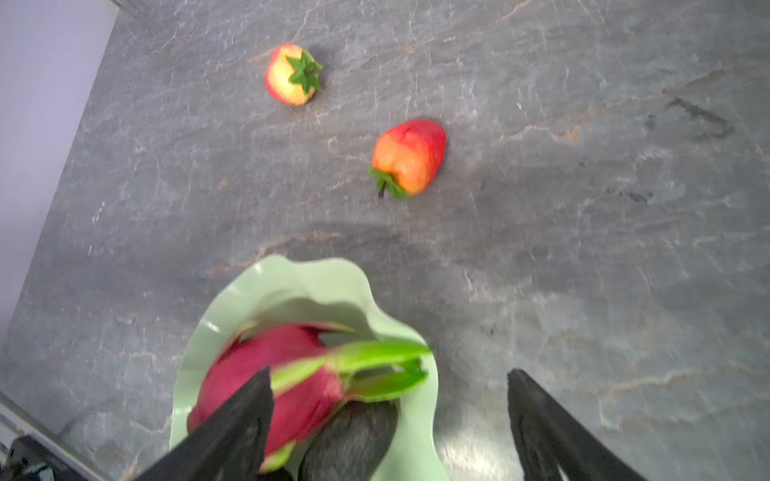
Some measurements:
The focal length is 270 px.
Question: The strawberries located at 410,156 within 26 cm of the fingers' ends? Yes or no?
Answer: yes

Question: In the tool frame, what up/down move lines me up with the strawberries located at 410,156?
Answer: up by 4.1 cm

